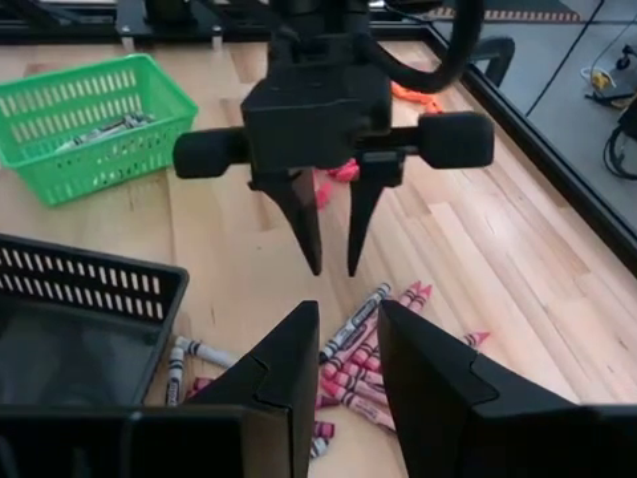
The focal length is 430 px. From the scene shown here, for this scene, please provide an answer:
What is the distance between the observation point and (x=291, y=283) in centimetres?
33.0

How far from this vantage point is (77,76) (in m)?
0.390

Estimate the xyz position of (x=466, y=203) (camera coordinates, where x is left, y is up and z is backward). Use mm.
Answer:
(-144, 34, -421)

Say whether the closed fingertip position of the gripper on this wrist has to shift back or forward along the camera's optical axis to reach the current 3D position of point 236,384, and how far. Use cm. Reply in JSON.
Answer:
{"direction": "back", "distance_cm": 4.6}

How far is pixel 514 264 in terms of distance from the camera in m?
0.376

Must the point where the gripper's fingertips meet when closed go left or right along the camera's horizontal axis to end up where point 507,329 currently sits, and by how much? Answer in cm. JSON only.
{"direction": "right", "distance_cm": 13.6}

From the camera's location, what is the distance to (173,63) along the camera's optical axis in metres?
0.513

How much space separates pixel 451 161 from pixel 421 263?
5.63 inches

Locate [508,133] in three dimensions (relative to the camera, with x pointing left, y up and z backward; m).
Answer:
(-0.226, 0.125, -0.511)

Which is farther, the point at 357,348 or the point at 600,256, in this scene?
the point at 600,256

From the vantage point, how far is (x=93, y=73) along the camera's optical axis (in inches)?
15.66

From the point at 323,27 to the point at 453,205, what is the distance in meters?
0.240

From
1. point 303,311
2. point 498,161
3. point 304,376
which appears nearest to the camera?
point 304,376

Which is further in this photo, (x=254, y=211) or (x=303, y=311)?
(x=254, y=211)

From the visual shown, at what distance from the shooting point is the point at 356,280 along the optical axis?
1.119 feet

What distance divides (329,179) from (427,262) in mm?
121

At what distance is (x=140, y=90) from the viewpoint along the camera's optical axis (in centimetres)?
42.9

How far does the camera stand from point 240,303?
1.025ft

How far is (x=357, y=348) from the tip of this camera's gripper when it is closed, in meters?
0.197

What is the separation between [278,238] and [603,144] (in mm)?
2306

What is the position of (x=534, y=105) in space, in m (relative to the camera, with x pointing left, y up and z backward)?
(-1.127, 0.696, -2.251)

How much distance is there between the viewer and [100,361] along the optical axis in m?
0.270

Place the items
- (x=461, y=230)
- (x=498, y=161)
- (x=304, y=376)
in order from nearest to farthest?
(x=304, y=376)
(x=461, y=230)
(x=498, y=161)

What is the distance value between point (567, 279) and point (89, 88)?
468 mm

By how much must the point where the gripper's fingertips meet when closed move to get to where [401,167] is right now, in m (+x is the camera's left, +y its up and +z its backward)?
(-0.039, 0.061, -0.143)

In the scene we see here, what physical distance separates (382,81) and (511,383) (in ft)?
0.567

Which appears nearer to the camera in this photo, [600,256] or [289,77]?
[289,77]
